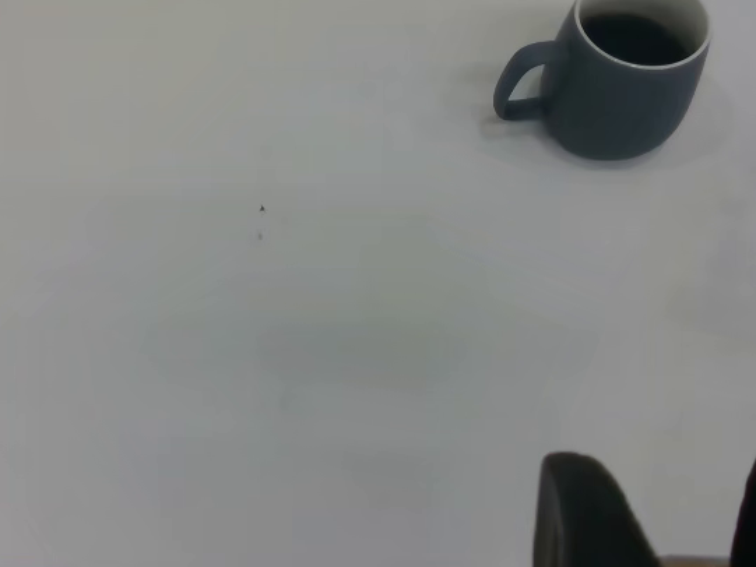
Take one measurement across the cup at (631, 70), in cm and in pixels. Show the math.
Real span ≈ 9.1 cm
Opposite edges: (557, 35), (691, 99)
Apparent span = √((691 − 557)² + (99 − 35)²) = 148 px
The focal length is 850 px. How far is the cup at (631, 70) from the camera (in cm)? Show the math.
Distance from the camera = focal length × real span ÷ apparent span = 850 × 9.1 ÷ 148 = 52.3 cm
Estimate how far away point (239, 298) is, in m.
0.536
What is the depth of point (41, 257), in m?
0.552
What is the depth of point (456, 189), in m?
0.568
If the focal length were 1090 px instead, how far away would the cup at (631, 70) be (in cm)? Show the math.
Distance from the camera = focal length × real span ÷ apparent span = 1090 × 9.1 ÷ 148 = 67.0 cm
